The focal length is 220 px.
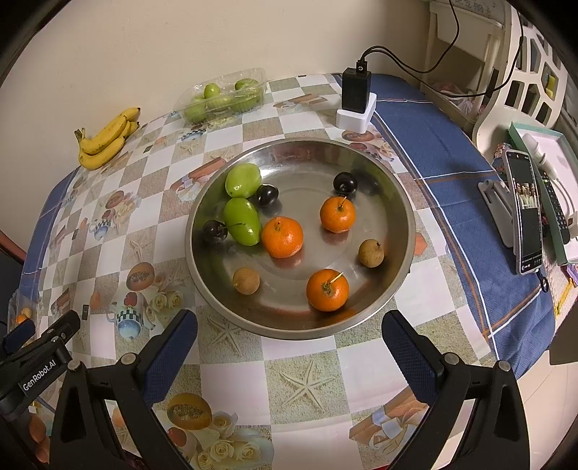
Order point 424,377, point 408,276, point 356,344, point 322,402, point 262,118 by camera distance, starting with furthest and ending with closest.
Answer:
point 262,118 → point 408,276 → point 356,344 → point 322,402 → point 424,377

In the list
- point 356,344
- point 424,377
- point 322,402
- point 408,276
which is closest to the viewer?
point 424,377

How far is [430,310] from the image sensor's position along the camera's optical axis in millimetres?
180

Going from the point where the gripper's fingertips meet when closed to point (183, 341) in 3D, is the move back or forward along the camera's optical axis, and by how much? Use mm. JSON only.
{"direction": "back", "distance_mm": 41}

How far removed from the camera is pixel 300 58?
0.38m

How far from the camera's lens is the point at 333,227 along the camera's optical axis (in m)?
0.21

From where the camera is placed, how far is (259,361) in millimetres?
182

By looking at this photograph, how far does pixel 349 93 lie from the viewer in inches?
10.06

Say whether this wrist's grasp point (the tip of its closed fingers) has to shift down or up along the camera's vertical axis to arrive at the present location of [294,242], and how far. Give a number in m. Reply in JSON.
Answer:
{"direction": "up", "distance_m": 0.042}

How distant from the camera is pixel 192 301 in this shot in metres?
0.22

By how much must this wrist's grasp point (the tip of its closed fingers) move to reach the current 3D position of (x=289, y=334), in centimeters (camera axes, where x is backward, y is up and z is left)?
(-3.2, -2.9, -0.1)

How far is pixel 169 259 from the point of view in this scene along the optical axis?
9.55 inches

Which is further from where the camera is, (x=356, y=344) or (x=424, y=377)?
(x=356, y=344)

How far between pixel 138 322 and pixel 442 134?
55.0 cm

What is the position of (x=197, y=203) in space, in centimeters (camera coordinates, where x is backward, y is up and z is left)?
(-23.2, 5.1, 10.2)

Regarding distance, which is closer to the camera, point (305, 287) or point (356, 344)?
point (356, 344)

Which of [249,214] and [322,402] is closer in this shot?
[322,402]

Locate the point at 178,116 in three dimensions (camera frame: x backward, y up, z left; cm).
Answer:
(-41.5, 31.5, 26.0)

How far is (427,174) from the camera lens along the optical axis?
252 mm

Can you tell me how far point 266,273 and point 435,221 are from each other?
8.01 inches

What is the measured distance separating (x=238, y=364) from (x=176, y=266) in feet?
0.44

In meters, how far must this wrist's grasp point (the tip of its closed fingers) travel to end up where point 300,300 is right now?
0.08

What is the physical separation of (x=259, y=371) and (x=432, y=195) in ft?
0.93

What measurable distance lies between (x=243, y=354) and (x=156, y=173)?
1.068ft

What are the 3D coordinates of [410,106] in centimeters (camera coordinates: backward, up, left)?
(-33.4, 29.0, -25.2)

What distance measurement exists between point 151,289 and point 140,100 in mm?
511

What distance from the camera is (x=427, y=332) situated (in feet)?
0.56
